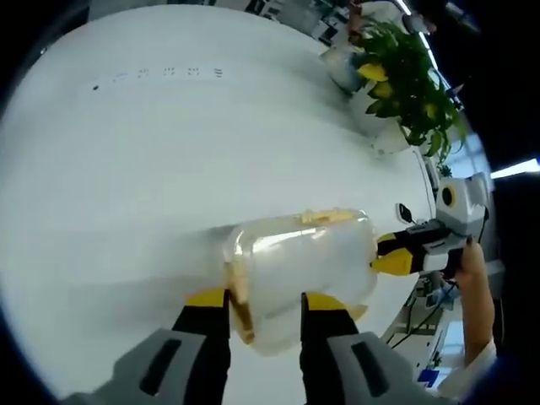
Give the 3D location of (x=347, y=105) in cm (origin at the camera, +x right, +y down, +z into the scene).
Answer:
(23.4, -30.5, 42.2)

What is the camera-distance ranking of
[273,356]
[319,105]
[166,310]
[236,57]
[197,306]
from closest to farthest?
[197,306], [166,310], [273,356], [236,57], [319,105]

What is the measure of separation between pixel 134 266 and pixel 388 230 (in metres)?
0.49

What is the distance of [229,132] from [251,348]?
27.8cm

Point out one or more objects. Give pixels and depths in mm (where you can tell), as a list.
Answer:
- clear plastic container (304,261)
- pale pot (344,67): 380 mm
- leafy potted plant (405,80)
- white table (126,186): 146 mm

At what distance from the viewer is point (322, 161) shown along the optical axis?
0.953 feet

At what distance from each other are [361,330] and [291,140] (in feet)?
1.25

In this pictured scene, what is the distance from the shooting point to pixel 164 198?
0.542ft

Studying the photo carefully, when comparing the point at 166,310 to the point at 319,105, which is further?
the point at 319,105

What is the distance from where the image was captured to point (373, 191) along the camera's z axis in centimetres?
35.9

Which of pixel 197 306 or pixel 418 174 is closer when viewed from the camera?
pixel 197 306

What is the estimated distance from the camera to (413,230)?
7.42 inches

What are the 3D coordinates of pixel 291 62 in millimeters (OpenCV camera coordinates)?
(64, -389, 354)

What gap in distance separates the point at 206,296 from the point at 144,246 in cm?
10.3

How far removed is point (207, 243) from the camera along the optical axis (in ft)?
0.58

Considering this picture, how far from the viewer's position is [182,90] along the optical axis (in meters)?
0.20

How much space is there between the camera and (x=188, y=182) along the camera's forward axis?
0.594 ft

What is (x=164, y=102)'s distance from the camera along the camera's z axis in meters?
0.18
